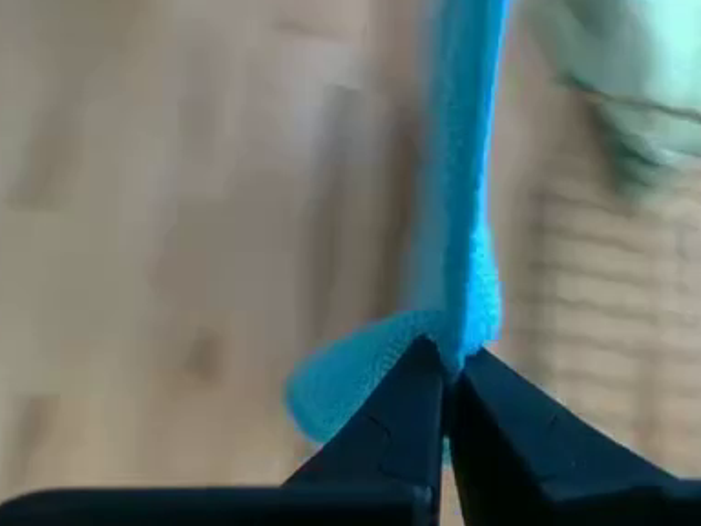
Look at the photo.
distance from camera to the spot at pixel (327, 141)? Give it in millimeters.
~471 mm.
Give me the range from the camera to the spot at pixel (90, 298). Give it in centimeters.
~42.3 cm.
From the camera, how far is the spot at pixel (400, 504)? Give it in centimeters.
~3.5 cm.
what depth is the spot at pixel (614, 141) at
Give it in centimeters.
~49.7 cm.
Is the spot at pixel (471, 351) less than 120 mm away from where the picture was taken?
Yes.
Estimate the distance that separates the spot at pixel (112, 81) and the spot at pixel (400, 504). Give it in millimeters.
~487 mm.
